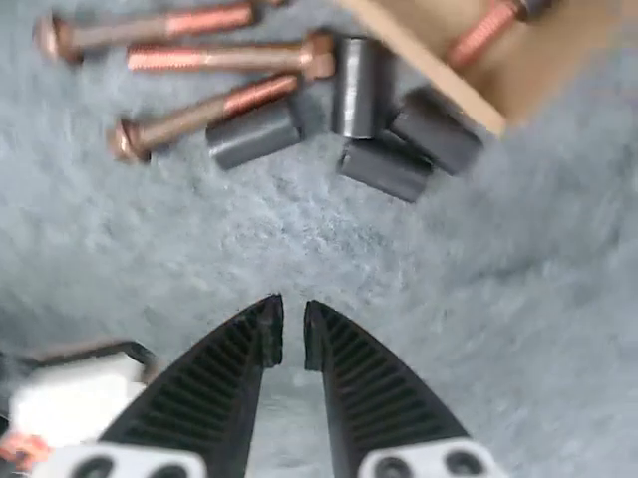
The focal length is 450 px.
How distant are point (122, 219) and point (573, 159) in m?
0.194

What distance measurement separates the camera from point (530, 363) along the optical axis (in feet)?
0.751

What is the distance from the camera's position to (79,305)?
21.1cm

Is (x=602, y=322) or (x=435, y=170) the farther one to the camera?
(x=602, y=322)

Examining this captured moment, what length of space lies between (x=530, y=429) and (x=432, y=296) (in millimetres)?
104

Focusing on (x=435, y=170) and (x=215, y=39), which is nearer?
(x=215, y=39)

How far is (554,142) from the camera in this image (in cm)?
18.6

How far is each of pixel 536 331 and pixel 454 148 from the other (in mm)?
109

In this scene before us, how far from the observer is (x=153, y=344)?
0.221 meters

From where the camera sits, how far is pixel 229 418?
0.086 m

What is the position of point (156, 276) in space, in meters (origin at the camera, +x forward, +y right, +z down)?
(0.206, -0.079, 0.017)

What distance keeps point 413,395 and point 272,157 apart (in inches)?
4.83

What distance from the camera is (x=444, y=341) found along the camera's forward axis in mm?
223

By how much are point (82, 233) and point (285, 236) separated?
0.089m

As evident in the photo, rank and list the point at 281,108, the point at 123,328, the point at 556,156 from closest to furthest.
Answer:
the point at 281,108 → the point at 556,156 → the point at 123,328

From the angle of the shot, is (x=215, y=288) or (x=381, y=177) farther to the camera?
(x=215, y=288)

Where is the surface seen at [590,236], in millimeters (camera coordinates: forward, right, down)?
(202, 117, -1)

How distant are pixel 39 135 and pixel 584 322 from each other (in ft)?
0.843

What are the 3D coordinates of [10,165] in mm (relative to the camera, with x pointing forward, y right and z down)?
(185, -131, -30)

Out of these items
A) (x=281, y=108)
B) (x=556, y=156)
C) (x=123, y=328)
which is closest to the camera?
(x=281, y=108)

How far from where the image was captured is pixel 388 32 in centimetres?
13.2

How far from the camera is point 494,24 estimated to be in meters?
0.159

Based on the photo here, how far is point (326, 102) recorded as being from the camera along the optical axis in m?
0.179
